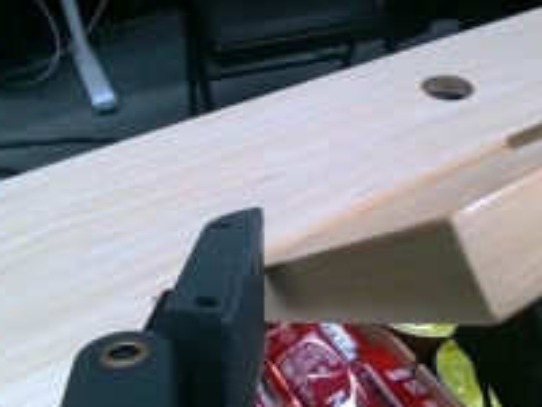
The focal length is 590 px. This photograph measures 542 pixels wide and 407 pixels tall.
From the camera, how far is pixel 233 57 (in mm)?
1219

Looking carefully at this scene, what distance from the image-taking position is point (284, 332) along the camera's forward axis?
0.251 metres

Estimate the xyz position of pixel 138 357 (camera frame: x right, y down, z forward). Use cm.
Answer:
(-1.6, 1.9, 7.1)

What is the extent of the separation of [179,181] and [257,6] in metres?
0.919

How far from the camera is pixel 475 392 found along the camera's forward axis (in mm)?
224

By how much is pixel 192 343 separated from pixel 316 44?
1.228 meters

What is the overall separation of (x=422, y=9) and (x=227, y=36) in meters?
0.938

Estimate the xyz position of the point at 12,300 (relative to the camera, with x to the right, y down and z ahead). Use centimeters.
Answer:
(-16.4, 6.2, 38.4)

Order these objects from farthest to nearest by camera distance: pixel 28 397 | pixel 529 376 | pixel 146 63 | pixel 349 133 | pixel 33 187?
pixel 146 63
pixel 349 133
pixel 33 187
pixel 28 397
pixel 529 376

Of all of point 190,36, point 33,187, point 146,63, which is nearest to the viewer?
point 33,187

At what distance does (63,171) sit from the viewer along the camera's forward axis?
49.0 centimetres

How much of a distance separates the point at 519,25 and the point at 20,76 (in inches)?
70.88

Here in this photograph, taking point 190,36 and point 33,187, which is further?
point 190,36

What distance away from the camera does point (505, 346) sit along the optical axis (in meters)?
0.085

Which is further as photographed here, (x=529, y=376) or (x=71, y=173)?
(x=71, y=173)

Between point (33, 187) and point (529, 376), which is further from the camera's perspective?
point (33, 187)

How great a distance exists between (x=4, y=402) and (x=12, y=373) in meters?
0.019

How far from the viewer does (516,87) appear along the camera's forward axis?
55.4cm

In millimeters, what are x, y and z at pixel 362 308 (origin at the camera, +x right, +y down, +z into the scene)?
(15, 17, 94)

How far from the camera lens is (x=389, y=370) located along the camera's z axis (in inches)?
9.15

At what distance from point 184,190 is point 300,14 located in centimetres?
88.5

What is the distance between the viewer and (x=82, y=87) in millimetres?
1976

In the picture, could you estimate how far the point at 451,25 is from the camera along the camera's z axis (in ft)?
6.261
